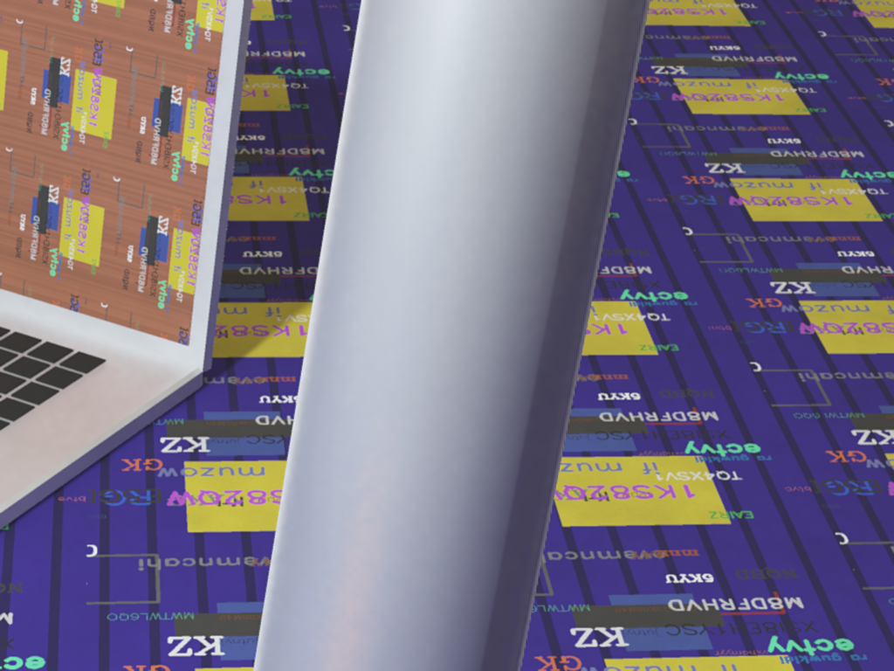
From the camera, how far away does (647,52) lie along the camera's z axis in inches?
65.24

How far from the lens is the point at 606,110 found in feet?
1.885

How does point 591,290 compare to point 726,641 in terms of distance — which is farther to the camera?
point 726,641

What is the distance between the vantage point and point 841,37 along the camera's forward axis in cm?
170.8

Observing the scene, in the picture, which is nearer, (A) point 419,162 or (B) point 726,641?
(A) point 419,162

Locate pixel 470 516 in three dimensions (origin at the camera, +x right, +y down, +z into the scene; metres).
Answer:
(0.006, 0.044, 0.590)

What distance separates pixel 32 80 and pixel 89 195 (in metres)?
0.062

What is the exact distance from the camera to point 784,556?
108.4cm

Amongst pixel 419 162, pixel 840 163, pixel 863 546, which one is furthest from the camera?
pixel 840 163

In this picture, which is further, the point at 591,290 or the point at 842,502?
the point at 842,502

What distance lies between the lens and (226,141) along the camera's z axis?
1.154 m

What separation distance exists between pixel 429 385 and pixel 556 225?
0.157ft

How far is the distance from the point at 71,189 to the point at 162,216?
54 mm

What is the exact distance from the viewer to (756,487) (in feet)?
3.734

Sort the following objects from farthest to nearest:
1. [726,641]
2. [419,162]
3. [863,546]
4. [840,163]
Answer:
[840,163]
[863,546]
[726,641]
[419,162]

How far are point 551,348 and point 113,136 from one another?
24.83 inches

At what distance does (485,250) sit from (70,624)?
1.591 ft

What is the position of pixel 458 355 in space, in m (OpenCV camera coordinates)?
(0.003, 0.005, 0.577)

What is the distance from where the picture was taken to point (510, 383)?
58.3 centimetres

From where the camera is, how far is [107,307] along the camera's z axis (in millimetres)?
1205

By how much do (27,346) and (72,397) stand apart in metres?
0.056

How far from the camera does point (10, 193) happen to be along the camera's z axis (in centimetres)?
121.7

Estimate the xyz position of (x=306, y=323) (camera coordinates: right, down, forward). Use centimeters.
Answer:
(-7.3, -0.6, 126.3)
